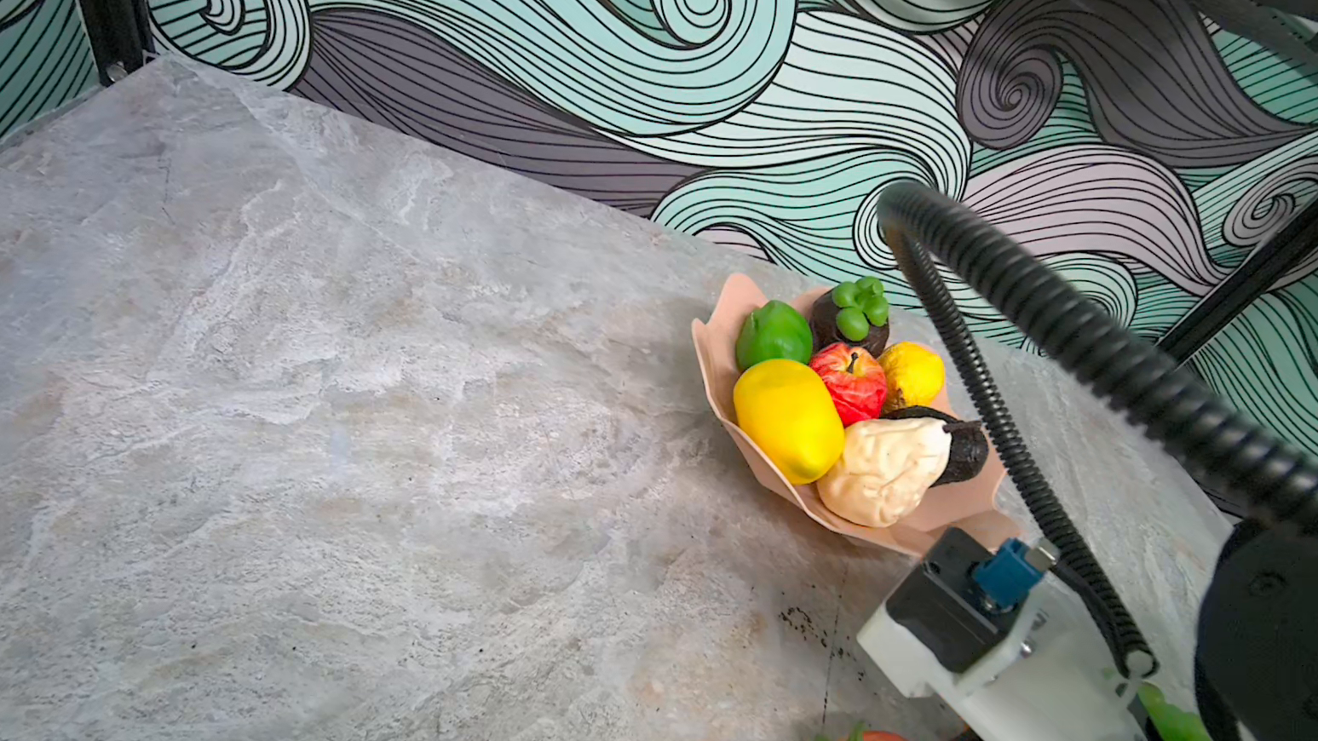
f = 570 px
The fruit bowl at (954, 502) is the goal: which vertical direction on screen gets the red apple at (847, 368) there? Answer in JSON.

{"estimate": "down"}

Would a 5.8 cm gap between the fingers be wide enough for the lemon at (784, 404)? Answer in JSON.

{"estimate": false}

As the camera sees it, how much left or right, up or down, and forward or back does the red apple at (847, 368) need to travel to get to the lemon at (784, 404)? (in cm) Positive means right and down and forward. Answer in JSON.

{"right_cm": -5.6, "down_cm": 2.9, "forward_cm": -6.9}

